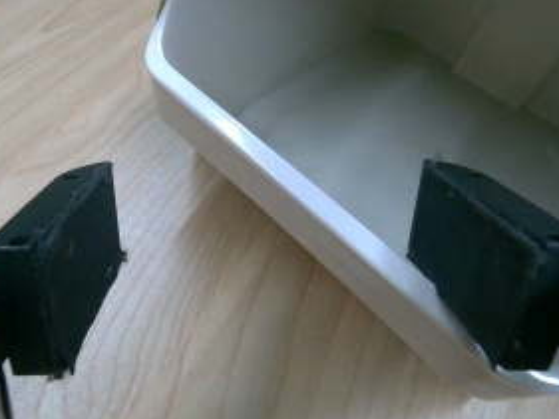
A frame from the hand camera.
Q1. What's the camera's distance to the spot at pixel (x=255, y=388)? Reply in plain English.
A1. Looks like 13.9 centimetres.

Q2. For this photo, is the spot at pixel (x=538, y=143) or the spot at pixel (x=398, y=374) closer to the camera? Reply in plain English.
A2. The spot at pixel (x=398, y=374) sits closer.

Q3. What is the depth value of the spot at pixel (x=195, y=360)? Reply in plain English.
A3. The spot at pixel (x=195, y=360) sits about 14.1 centimetres away.

Q4. The spot at pixel (x=538, y=143) from the spot at pixel (x=398, y=374), distance? Reply in plain English.
A4. I'd say 12.5 centimetres.

Q5. Checking: how far is the spot at pixel (x=500, y=320) from my camera right now? Reply in plain English.
A5. 8.0 centimetres from the camera.

Q6. Which sits further from the lens, the spot at pixel (x=374, y=76) or the spot at pixel (x=104, y=378)? Reply in plain English.
A6. The spot at pixel (x=374, y=76) is farther.

